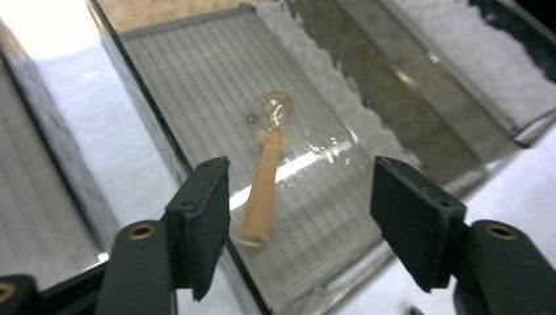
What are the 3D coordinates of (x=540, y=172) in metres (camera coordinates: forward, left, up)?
(0.290, -0.270, -0.015)

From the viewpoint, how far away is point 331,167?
0.765 feet

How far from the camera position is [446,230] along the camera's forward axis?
0.069 meters

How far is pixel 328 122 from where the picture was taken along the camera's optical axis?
0.829ft

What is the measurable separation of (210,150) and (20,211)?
11.9cm

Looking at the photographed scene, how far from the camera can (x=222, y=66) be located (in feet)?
0.836

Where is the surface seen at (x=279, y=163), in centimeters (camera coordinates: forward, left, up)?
(22.4, -0.2, -0.5)

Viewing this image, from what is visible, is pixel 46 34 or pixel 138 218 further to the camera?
pixel 46 34

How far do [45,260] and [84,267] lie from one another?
0.021 m

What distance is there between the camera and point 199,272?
7.0 cm

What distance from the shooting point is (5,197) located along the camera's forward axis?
0.170m

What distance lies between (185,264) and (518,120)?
14.63 inches

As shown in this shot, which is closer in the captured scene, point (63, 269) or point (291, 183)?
point (63, 269)

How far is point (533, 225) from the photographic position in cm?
25.6

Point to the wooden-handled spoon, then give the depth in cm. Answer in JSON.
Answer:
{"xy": [265, 183], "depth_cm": 19.7}

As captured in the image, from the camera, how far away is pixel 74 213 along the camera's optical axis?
6.87 inches

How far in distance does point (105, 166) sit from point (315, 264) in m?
0.159
